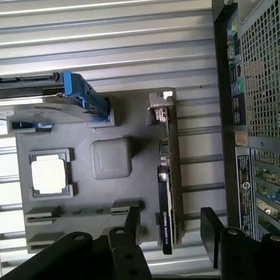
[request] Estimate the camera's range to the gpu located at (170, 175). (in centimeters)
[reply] 23.5 centimeters
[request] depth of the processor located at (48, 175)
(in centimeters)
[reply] 29.9 centimeters
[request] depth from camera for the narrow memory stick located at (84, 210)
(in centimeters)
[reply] 30.8 centimeters
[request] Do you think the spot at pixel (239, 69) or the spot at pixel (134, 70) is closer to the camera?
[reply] The spot at pixel (239, 69)
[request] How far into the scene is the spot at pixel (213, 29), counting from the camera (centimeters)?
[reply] 30.4 centimeters
